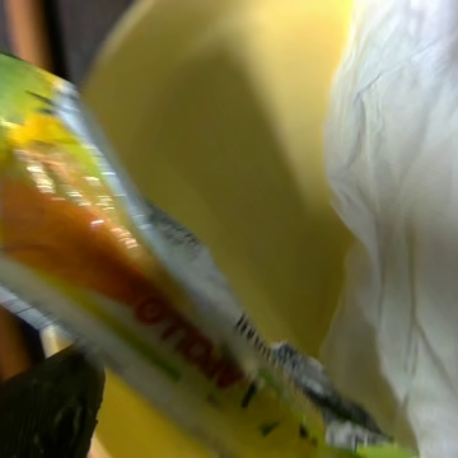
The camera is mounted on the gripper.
Say whether the arm needs to shift left or right to align with the snack wrapper seen at <10, 196>. -> Left
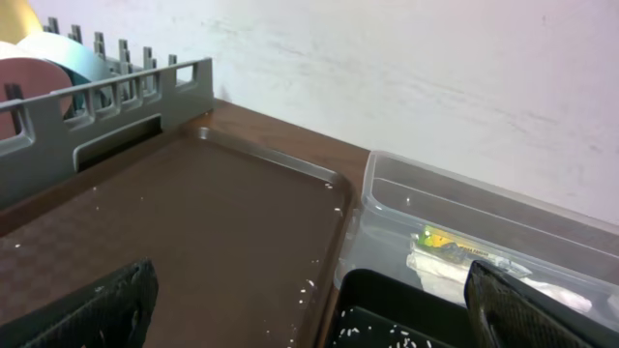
Say whether the arm needs to shift left or right to align with the brown tray seen at <205, 203>. -> Left
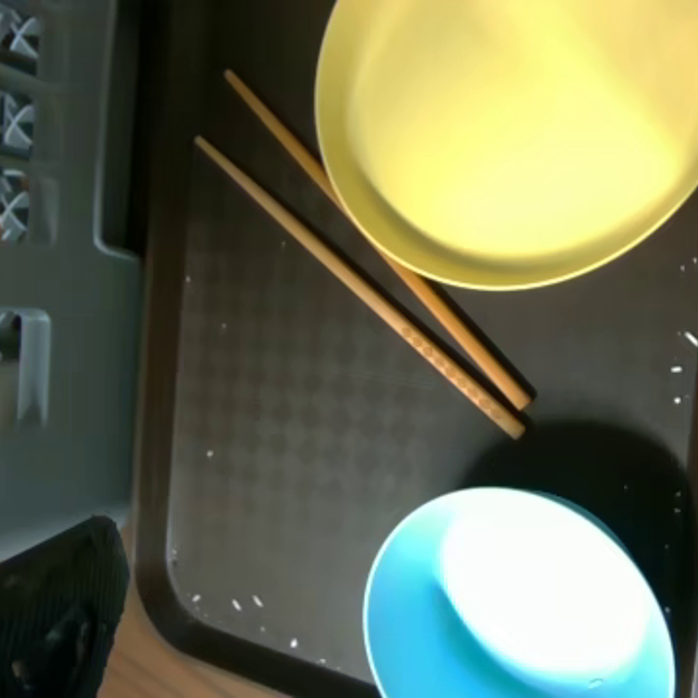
Say whether the arm needs to shift left or right to align with the light-blue bowl seen at <452, 648>. -> Right
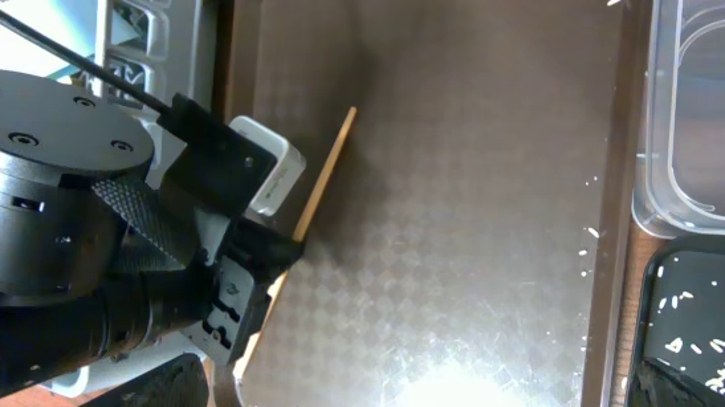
Say whether the arm needs to shift left or right to align with the black tray seen at <712, 267>. -> Right
